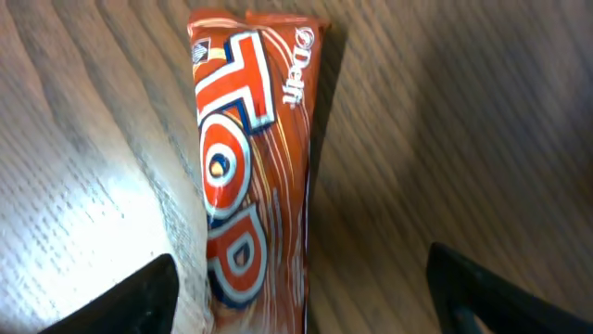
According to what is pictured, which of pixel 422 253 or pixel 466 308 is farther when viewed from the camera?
pixel 422 253

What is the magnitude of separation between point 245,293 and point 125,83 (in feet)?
0.30

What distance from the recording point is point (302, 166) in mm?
108

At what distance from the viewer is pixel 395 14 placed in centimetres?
12.3

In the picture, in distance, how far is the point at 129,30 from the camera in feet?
0.38

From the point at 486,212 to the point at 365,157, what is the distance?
5.9cm

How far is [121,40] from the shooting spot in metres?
0.12

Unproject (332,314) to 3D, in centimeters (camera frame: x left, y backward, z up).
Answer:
(-1.6, -12.6, -6.3)

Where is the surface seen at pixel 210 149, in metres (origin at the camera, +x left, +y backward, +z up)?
(0.026, -0.095, 0.005)

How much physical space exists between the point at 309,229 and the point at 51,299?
0.11 metres

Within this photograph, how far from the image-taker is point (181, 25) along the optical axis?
0.387 ft

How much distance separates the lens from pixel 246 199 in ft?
0.32

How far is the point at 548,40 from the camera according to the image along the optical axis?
0.418 ft

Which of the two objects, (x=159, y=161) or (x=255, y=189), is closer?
(x=255, y=189)

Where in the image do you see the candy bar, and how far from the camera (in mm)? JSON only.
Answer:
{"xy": [250, 186], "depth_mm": 98}

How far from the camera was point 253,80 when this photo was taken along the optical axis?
0.318 feet

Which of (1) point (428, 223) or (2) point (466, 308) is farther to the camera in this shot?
(1) point (428, 223)

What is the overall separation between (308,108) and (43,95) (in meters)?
0.10
